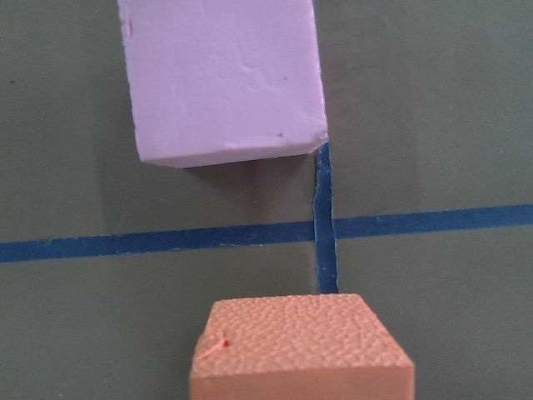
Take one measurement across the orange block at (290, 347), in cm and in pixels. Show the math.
True size: about 5.9 cm
Edges: (196, 347), (399, 347)
Size in the image = 399 - 196 = 203 px
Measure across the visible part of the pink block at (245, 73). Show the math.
True size: about 6.2 cm
Edges: (130, 86), (319, 65)
Size in the image = sqrt((319 - 130)^2 + (86 - 65)^2) = 190 px
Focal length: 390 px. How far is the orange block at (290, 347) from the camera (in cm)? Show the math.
Distance from the camera = focal length * true size / size in the image = 390 * 5.9 / 203 = 11.3 cm
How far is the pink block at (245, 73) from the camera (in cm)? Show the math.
Distance from the camera = focal length * true size / size in the image = 390 * 6.2 / 190 = 12.7 cm
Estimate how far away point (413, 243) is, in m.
0.186
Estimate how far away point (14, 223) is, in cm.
18.6
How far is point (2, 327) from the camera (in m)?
0.188
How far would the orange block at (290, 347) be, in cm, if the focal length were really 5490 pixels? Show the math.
Distance from the camera = focal length * true size / size in the image = 5490 * 5.9 / 203 = 159.6 cm
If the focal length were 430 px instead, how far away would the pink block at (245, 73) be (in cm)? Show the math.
Distance from the camera = focal length * true size / size in the image = 430 * 6.2 / 190 = 14.0 cm
